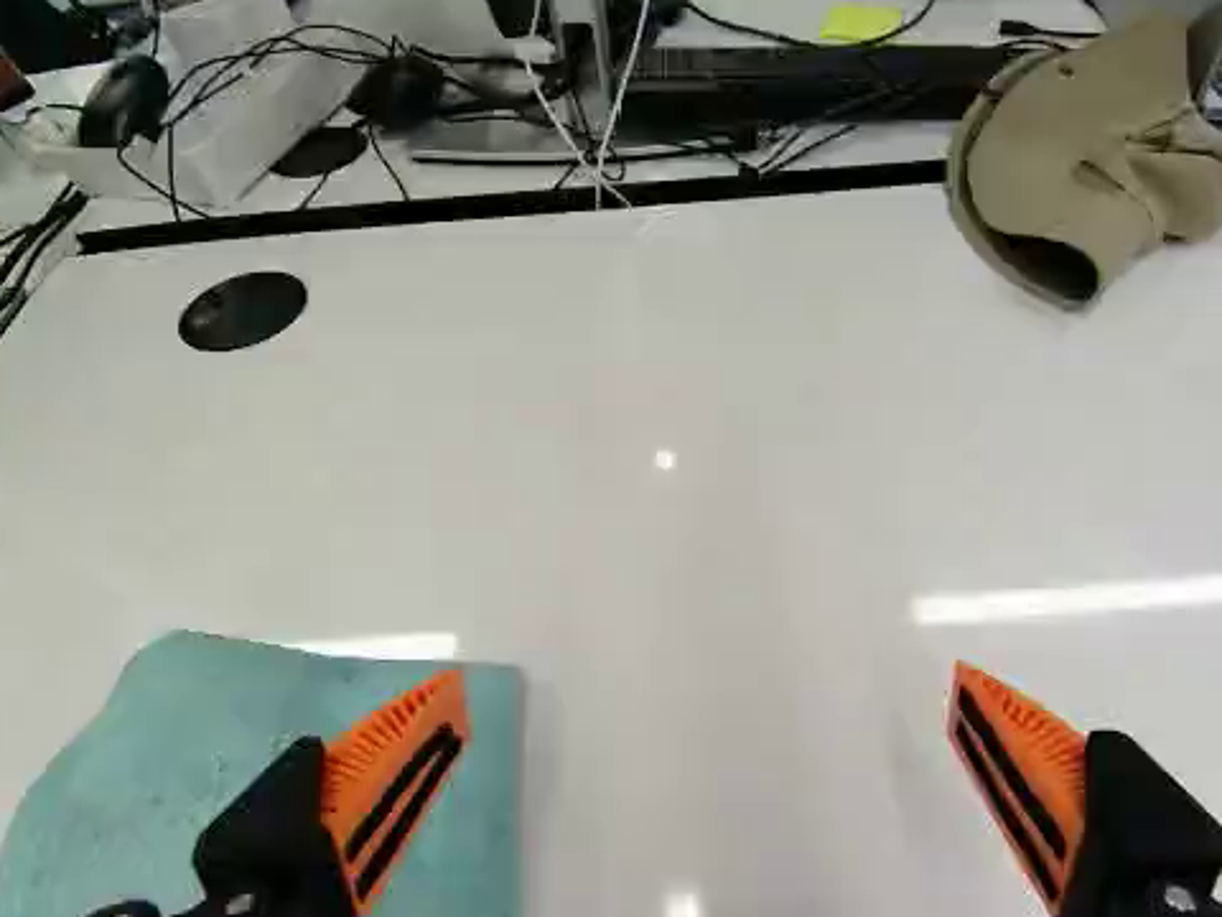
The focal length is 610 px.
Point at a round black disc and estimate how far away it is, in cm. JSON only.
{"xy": [245, 309], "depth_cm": 44.0}
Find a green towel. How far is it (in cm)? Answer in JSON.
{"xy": [199, 711], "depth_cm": 23.6}
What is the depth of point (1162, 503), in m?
0.331
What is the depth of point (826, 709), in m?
0.277
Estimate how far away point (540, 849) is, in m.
0.249
